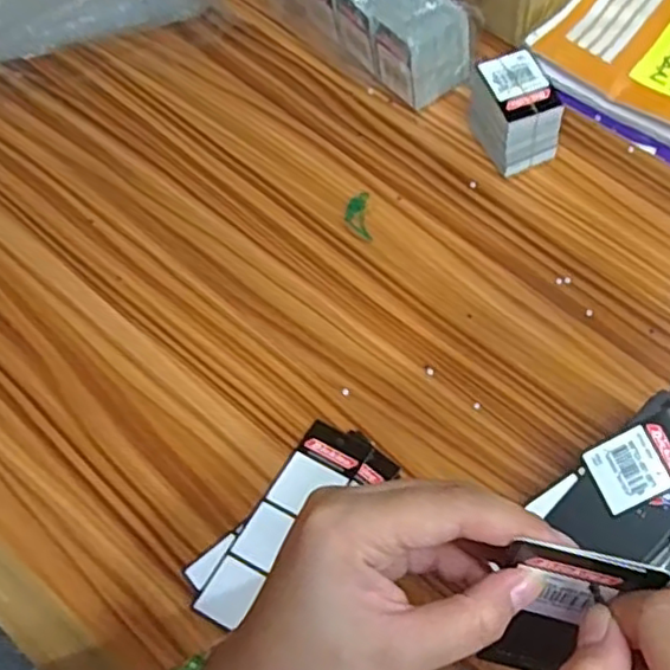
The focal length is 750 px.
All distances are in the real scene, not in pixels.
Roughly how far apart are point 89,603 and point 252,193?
0.272 m

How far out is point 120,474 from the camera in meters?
0.441

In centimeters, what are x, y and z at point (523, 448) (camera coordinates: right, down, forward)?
(10.6, 6.4, 40.3)

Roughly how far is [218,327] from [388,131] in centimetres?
18.1

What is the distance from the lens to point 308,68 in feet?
1.869

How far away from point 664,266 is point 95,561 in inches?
14.60

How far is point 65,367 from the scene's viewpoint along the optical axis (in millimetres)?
481

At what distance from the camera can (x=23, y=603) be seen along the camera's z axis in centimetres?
41.4

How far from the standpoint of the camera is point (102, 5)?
23.83 inches

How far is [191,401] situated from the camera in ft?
1.478

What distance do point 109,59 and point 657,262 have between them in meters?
0.412

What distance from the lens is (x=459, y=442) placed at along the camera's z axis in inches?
16.23

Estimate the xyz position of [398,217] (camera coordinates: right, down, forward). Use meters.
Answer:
(0.044, -0.072, 0.494)

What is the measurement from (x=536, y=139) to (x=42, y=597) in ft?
1.280

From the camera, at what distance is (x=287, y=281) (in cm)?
48.6

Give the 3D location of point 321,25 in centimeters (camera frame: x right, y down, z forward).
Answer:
(-0.3, -21.4, 57.4)

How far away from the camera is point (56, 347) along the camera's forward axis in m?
0.489

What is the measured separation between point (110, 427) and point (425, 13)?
1.034ft
